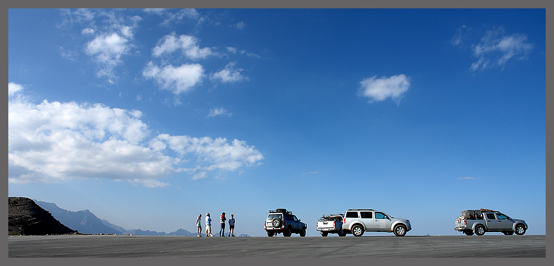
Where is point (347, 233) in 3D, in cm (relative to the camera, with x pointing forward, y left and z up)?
(2444, -555, -790)

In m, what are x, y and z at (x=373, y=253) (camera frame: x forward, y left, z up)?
(12.38, -3.85, -4.79)

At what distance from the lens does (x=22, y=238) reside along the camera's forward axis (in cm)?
2109

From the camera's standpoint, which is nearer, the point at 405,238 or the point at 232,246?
the point at 232,246

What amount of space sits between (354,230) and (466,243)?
8.42 meters

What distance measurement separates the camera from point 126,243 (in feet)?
55.4

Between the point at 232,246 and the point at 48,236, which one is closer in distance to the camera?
the point at 232,246

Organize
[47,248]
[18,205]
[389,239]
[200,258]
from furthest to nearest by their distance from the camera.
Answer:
[18,205]
[389,239]
[47,248]
[200,258]

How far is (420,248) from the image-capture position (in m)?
14.0

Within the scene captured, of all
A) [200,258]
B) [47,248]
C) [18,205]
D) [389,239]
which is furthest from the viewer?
[18,205]

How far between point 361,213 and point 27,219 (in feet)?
134

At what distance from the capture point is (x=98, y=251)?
13.1 metres

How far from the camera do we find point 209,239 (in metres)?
19.9

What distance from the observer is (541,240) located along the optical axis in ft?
61.3

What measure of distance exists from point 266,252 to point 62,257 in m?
7.52

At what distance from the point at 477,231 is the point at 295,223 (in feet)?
50.0

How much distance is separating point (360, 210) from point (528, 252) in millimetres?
12497

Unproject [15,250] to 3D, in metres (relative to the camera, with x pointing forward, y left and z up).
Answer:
(13.45, 11.31, -5.06)

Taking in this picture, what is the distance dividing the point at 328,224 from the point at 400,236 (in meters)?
5.37

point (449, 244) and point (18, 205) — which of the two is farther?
point (18, 205)

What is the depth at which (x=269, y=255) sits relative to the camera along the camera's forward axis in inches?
467

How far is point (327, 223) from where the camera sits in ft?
82.1

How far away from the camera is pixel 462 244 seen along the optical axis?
16141 mm
